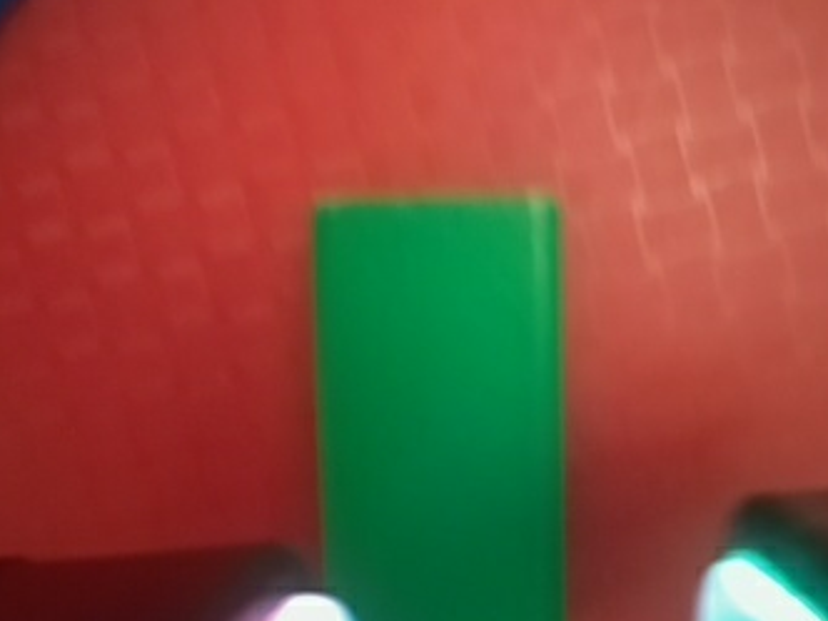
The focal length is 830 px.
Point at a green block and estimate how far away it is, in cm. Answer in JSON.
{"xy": [440, 435], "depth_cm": 10.5}
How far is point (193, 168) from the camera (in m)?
0.112
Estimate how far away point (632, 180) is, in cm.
11.3
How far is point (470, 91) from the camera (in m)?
0.112
